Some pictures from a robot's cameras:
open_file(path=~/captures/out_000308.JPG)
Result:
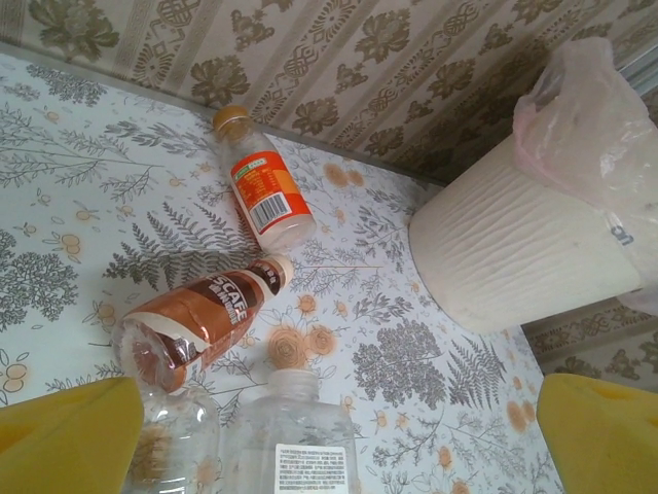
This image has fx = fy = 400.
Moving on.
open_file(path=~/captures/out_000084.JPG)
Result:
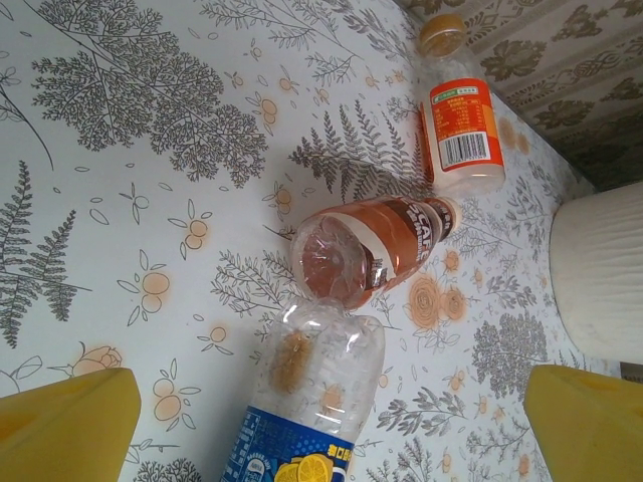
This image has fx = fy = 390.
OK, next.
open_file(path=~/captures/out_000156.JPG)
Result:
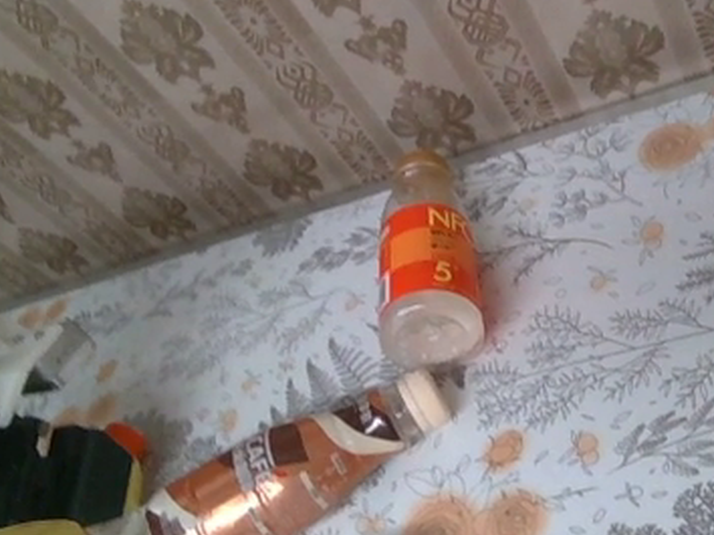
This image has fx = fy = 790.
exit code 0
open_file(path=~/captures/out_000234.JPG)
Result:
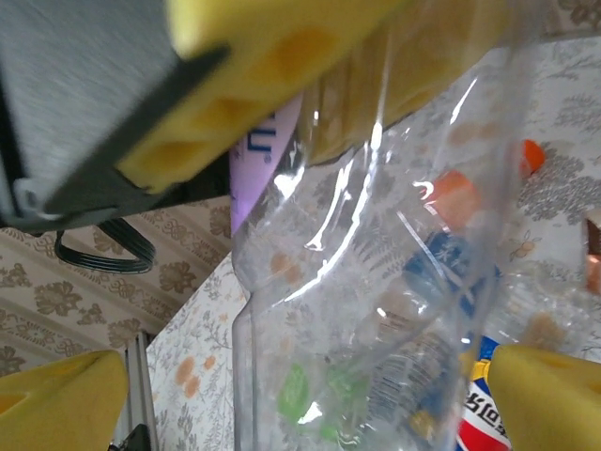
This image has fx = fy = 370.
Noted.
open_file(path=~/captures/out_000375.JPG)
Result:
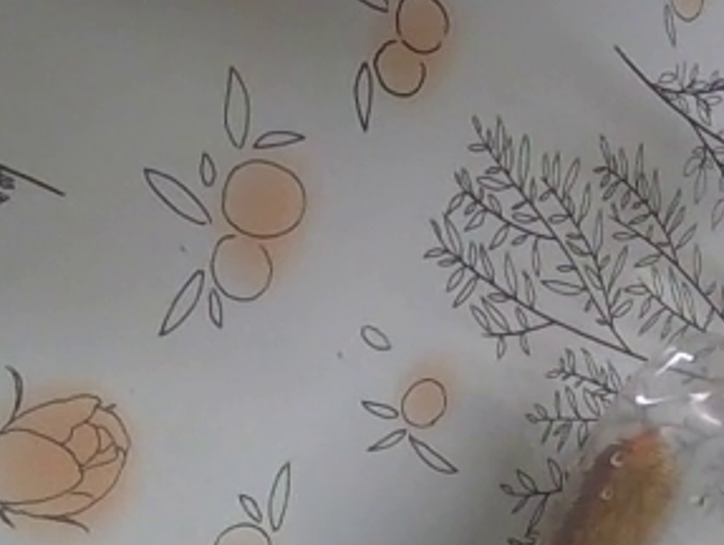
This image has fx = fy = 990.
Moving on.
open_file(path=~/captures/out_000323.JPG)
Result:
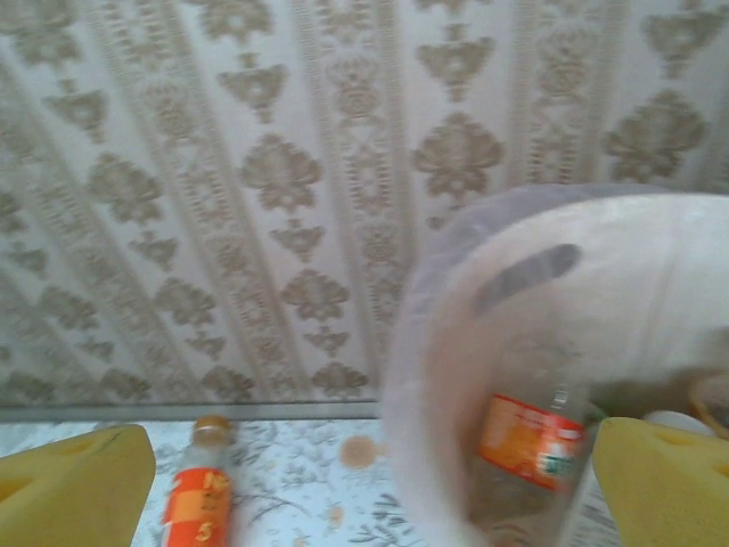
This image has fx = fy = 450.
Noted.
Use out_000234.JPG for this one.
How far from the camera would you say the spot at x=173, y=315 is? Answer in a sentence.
The camera is separated from the spot at x=173, y=315 by 71.7 centimeters.

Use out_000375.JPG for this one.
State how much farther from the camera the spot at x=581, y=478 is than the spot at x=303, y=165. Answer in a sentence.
Taking the spot at x=303, y=165 as the reference, the spot at x=581, y=478 is farther away by 3.6 centimeters.

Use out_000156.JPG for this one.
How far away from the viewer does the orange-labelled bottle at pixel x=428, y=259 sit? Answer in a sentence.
The orange-labelled bottle at pixel x=428, y=259 sits 43.5 centimeters from the camera.

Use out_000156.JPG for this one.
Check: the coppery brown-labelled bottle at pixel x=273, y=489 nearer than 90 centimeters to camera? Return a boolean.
true

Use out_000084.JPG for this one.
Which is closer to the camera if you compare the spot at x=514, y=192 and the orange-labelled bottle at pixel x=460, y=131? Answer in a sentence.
Measured from the camera, the closer of the spot at x=514, y=192 and the orange-labelled bottle at pixel x=460, y=131 is the orange-labelled bottle at pixel x=460, y=131.

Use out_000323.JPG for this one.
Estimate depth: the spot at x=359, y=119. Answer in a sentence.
Along the camera's viewing axis, the spot at x=359, y=119 is 32.6 centimeters out.

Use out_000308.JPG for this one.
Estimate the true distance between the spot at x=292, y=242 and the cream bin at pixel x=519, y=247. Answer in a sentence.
distance from the spot at x=292, y=242 to the cream bin at pixel x=519, y=247 is roughly 26.0 centimeters

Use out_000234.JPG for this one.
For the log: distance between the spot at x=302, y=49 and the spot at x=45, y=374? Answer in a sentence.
The distance from the spot at x=302, y=49 to the spot at x=45, y=374 is 8.4 centimeters.

